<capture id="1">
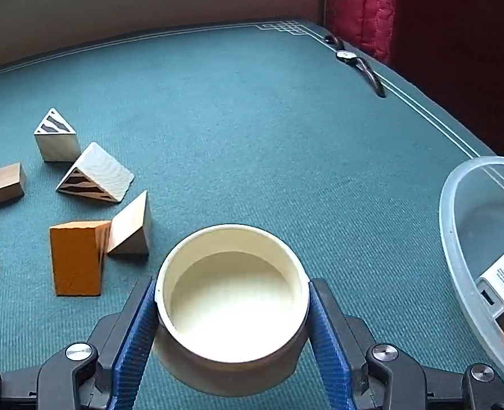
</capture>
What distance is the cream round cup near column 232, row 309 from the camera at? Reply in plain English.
About 4.7 inches.
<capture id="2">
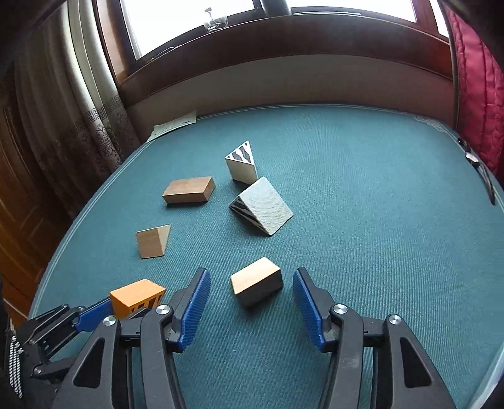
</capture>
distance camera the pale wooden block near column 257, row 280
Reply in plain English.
4.3 inches or so.
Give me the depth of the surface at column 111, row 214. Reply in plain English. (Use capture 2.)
Its depth is about 9.6 inches.
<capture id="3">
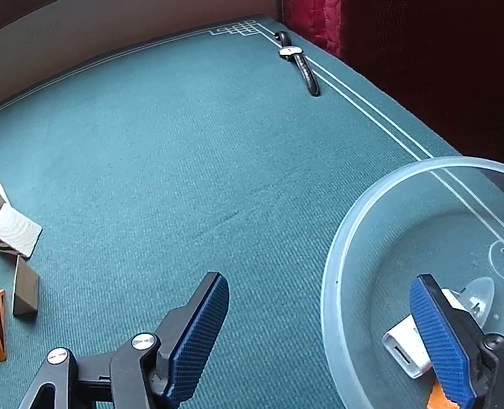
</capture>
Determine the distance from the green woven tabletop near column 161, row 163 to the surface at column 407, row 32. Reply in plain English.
Approximately 14.9 inches.
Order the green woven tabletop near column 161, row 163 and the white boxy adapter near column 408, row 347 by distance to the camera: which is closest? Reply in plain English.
I'd say the white boxy adapter.
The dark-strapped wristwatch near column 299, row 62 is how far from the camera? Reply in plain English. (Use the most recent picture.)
Its depth is about 13.2 inches.
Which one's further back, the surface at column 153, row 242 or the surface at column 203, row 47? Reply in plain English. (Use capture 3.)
The more distant is the surface at column 203, row 47.
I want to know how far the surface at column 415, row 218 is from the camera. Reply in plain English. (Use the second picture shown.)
The camera is 5.1 inches from the surface at column 415, row 218.
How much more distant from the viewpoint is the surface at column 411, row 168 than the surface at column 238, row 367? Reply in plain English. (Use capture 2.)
By about 3.0 inches.
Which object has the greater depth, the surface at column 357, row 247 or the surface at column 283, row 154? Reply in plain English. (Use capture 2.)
The surface at column 283, row 154 is deeper.
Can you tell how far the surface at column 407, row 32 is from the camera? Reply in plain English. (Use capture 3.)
About 14.6 inches.
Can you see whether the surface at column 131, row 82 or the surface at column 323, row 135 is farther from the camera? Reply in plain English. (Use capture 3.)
The more distant is the surface at column 131, row 82.
